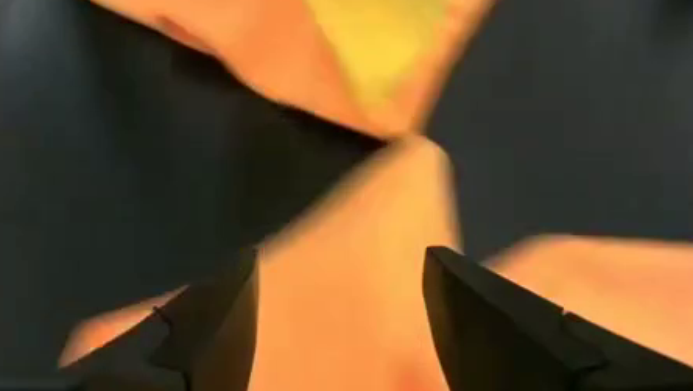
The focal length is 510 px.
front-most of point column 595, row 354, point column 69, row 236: Point column 595, row 354
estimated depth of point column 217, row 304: 0.08 meters
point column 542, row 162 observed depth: 0.29 meters
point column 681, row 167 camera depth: 0.29 meters
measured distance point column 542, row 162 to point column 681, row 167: 0.07 meters
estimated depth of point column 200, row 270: 0.25 meters
